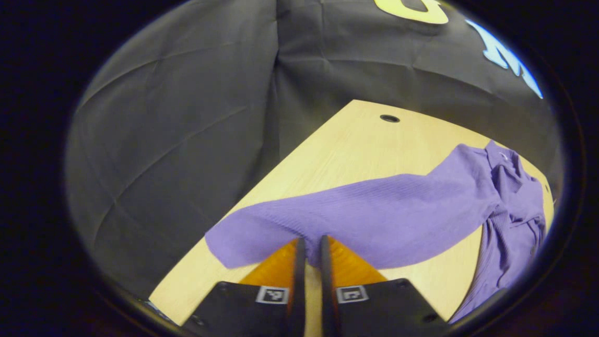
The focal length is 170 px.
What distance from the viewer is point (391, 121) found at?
375 millimetres

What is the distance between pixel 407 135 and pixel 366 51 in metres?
0.43

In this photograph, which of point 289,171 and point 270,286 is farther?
point 289,171

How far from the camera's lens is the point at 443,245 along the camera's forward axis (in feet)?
0.35

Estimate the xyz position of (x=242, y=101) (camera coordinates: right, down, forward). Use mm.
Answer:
(-252, -329, 645)

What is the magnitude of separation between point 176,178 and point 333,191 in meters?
0.59

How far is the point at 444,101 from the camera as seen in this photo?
1.209 feet

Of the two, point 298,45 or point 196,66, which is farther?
point 298,45

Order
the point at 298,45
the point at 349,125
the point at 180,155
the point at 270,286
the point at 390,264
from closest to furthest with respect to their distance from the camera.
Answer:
the point at 270,286 → the point at 390,264 → the point at 349,125 → the point at 180,155 → the point at 298,45

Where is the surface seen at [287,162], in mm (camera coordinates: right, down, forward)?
(-19, -10, 262)

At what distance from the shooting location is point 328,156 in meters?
0.27

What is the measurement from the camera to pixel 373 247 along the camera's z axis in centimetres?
12.7

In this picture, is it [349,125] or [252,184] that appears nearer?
[349,125]

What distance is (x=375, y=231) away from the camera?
14.1 centimetres

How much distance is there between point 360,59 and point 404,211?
0.63 m

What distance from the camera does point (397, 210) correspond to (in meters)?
0.16

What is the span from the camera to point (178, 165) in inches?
19.60

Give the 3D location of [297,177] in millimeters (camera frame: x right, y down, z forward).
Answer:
(-3, 14, 230)

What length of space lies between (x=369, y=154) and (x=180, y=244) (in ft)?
2.73

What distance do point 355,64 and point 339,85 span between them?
0.422 feet

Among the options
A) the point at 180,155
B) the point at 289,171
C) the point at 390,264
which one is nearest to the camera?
the point at 390,264

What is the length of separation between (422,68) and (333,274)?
66.5 cm

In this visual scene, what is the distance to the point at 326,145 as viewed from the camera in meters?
0.29
